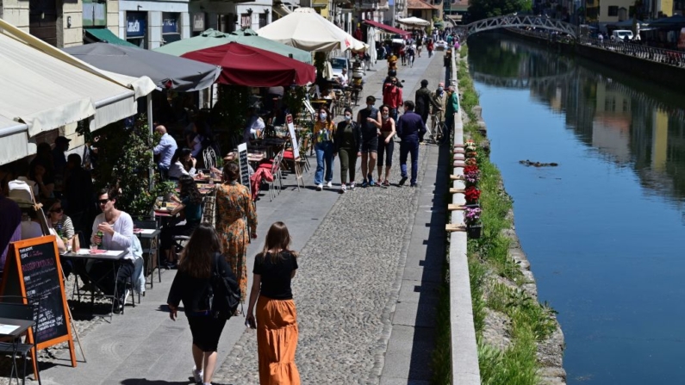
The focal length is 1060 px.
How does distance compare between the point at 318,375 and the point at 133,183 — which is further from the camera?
the point at 133,183

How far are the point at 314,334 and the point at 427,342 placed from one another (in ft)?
3.35

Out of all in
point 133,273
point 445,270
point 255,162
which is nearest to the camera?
point 133,273

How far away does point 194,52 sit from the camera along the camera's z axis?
16.6 metres

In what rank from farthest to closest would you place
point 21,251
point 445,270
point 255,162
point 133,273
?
point 255,162, point 445,270, point 133,273, point 21,251

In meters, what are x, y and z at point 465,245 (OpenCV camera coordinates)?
(1.34, 0.58, 11.45)

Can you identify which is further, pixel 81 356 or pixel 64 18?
pixel 64 18

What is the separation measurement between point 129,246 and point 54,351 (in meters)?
1.40

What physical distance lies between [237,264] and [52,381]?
7.61 feet

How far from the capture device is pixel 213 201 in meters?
11.7

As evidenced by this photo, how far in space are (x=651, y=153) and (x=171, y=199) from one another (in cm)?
2383

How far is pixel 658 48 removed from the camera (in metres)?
66.0

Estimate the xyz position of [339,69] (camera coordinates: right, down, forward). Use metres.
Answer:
(-0.14, -4.93, 42.25)

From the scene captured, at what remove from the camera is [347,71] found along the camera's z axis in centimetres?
4050

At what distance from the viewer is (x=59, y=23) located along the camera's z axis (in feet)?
61.2

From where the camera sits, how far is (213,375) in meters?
8.27

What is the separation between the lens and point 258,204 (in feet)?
52.6

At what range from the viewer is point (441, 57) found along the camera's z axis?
246 feet

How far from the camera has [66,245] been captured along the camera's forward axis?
9617 mm

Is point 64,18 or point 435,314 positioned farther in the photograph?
point 64,18

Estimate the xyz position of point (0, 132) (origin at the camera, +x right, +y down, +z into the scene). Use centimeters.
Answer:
(-236, -42, 728)

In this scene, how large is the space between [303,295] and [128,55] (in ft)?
14.4

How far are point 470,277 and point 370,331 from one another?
4.97 ft
